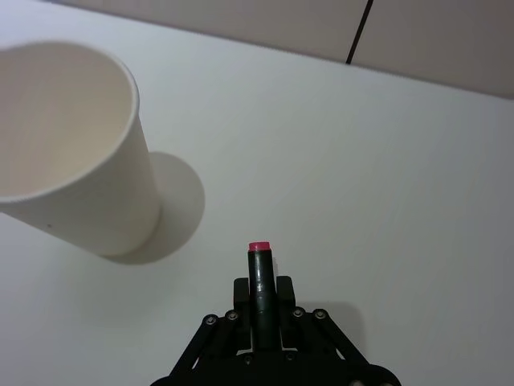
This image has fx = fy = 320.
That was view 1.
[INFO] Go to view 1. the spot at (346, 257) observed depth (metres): 0.24
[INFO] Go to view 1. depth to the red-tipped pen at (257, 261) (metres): 0.16
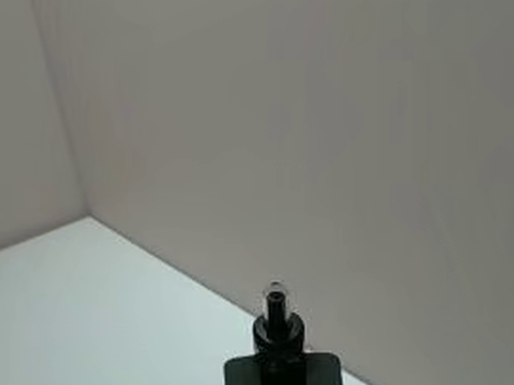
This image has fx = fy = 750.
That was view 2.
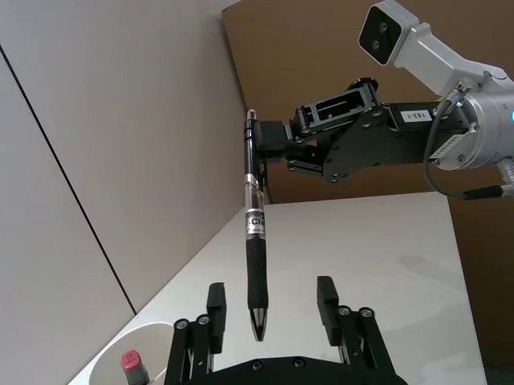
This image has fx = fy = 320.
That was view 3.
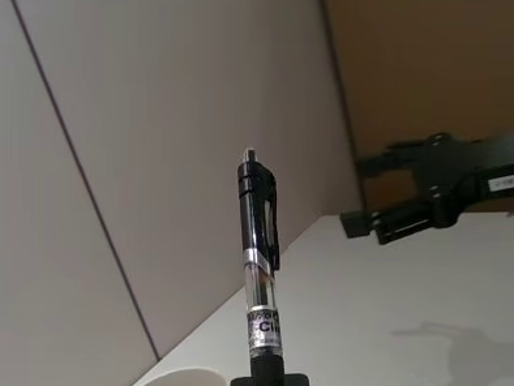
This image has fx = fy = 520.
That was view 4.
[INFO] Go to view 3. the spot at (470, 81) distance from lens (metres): 0.26
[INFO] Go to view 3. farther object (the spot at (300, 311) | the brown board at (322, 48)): brown board at (322, 48)
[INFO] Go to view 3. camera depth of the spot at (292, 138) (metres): 0.21
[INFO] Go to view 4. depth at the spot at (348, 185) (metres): 1.02
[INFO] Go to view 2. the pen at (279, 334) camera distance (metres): 0.15
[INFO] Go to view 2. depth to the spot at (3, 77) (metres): 0.88
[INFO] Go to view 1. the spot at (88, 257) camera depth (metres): 0.22
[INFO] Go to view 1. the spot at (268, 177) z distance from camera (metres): 0.26
